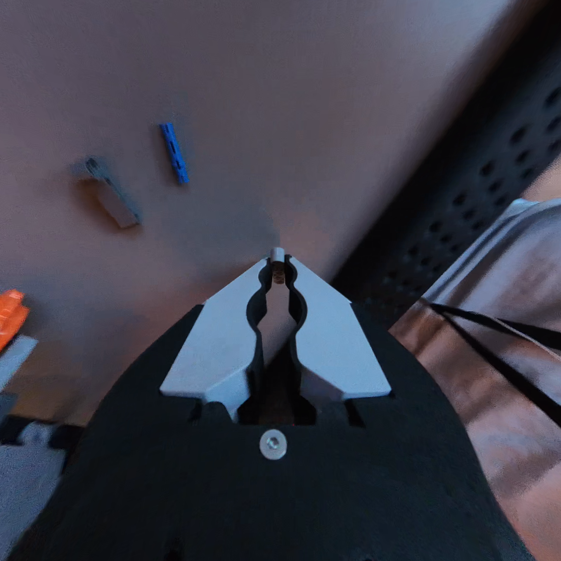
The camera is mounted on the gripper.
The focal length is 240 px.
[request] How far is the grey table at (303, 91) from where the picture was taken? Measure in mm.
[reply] 111
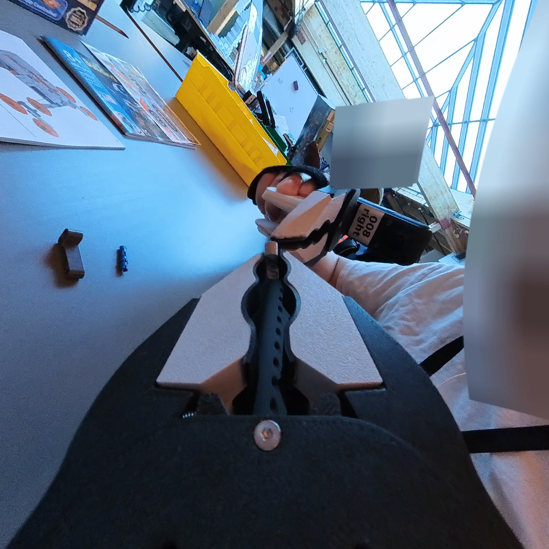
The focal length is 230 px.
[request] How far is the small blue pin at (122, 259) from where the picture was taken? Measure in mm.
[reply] 178
